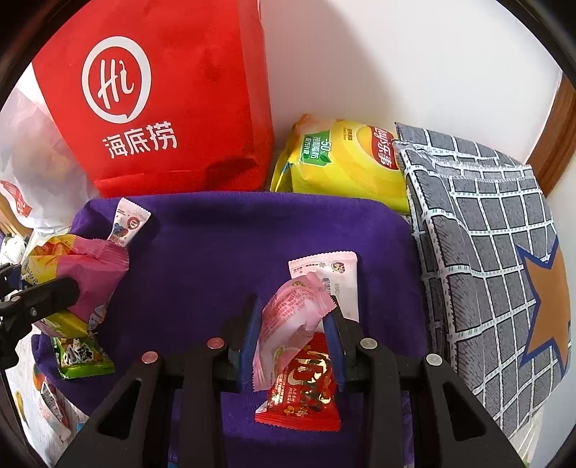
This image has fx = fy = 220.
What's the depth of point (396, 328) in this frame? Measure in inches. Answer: About 5.0 in from the camera.
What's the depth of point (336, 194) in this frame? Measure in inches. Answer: About 7.6 in from the camera.
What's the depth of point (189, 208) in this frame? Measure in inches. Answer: About 7.2 in from the camera.
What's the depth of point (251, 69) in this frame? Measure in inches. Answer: About 4.7 in from the camera.
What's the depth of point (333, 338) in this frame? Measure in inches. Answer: About 3.3 in from the camera.
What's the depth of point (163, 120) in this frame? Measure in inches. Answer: About 5.2 in from the camera.
